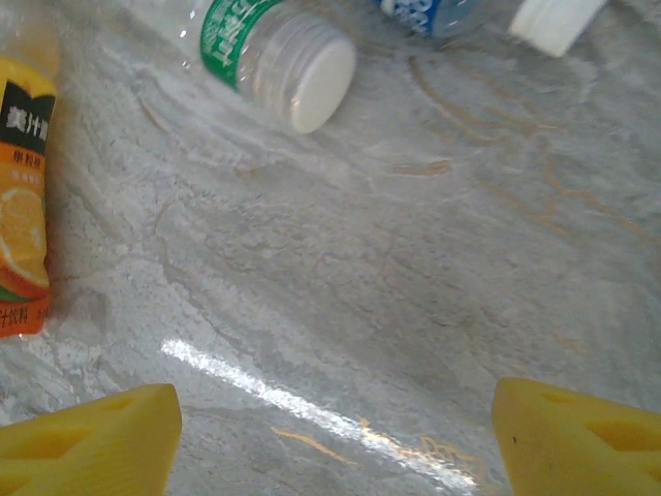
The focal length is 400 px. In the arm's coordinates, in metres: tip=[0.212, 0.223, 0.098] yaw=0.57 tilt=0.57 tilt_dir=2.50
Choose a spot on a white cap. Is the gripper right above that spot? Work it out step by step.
White cap: pixel (549, 25)
Spot straight below the gripper: (378, 346)
Gap right in the picture ~ 0.064 m
Gap up in the picture ~ 0.109 m
Picture right, in the arm's axes = (cos(yaw), sin(yaw)) = (cos(0.57), sin(0.57)) = (0.842, 0.540)
Picture up, in the arm's axes = (-sin(yaw), cos(yaw)) = (-0.540, 0.842)
Move = gap right * picture right + gap up * picture up = 0.064 * (0.842, 0.540) + 0.109 * (-0.540, 0.842) = (-0.005, 0.126) m
New position = tip + move = (0.212, 0.223) + (-0.005, 0.126) = (0.207, 0.349) m
Length of the move = sqrt((-0.005)**2 + 0.126**2) = 0.126 m
Lined up (within 0.02 m)? 0.126 >= 0.02, so no
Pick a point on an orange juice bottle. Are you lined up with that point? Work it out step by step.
Orange juice bottle: pixel (28, 38)
Spot straight below the gripper: (378, 346)
Gap right in the picture ~ -0.179 m
Gap up in the picture ~ 0.161 m
Picture right, in the arm's axes = (cos(yaw), sin(yaw)) = (cos(0.57), sin(0.57)) = (0.842, 0.540)
Picture up, in the arm's axes = (-sin(yaw), cos(yaw)) = (-0.540, 0.842)
Move = gap right * picture right + gap up * picture up = -0.179 * (0.842, 0.540) + 0.161 * (-0.540, 0.842) = (-0.238, 0.039) m
New position = tip + move = (0.212, 0.223) + (-0.238, 0.039) = (-0.026, 0.262) m
Length of the move = sqrt((-0.238)**2 + 0.039**2) = 0.241 m
Lined up (within 0.02 m)? 0.241 >= 0.02, so no
